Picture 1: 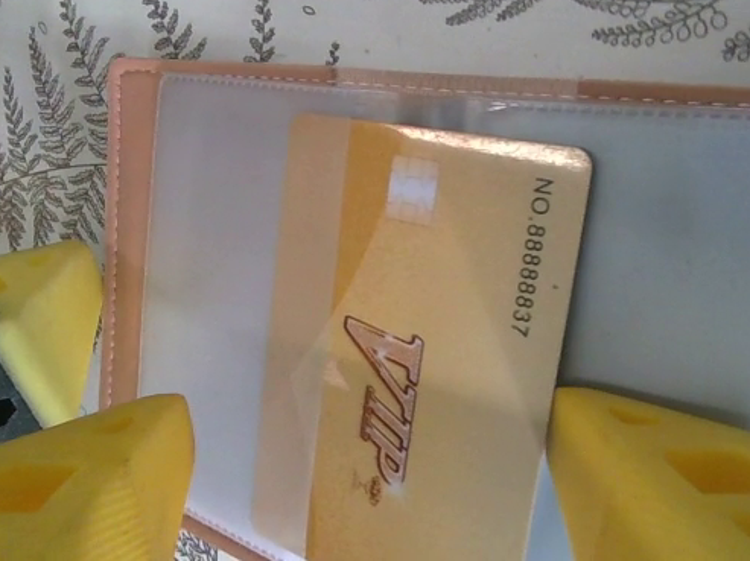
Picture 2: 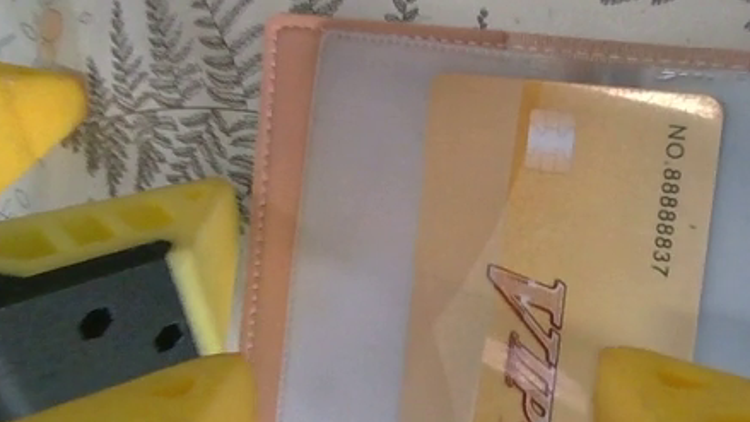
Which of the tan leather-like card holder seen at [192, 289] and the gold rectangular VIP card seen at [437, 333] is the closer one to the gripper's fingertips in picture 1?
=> The gold rectangular VIP card
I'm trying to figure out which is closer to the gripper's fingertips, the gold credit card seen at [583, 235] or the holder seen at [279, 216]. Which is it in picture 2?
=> The gold credit card
